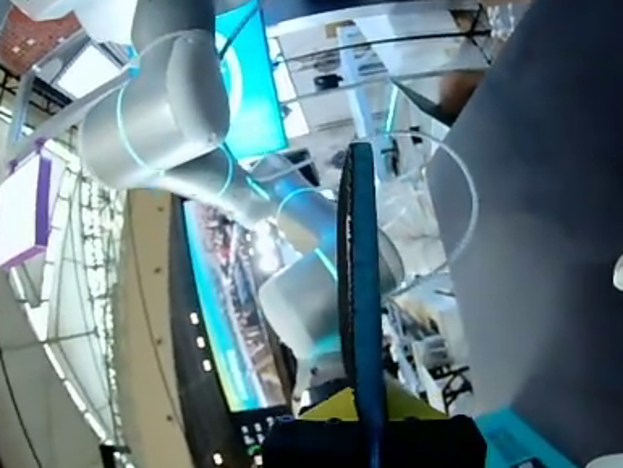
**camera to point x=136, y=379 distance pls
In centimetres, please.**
499.5

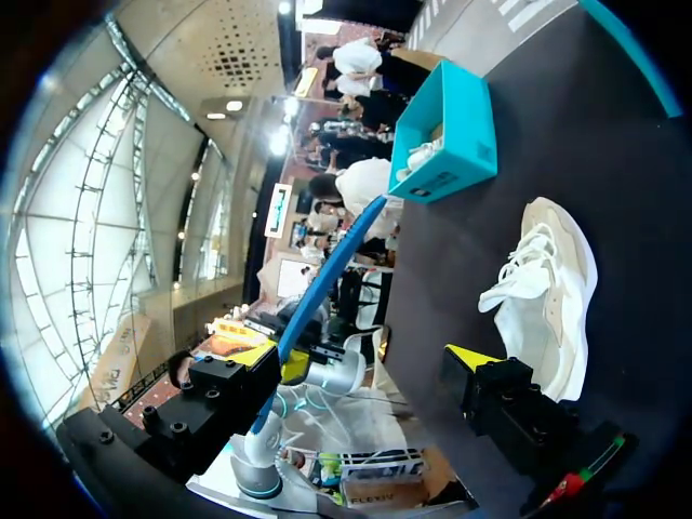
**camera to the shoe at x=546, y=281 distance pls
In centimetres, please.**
17.4

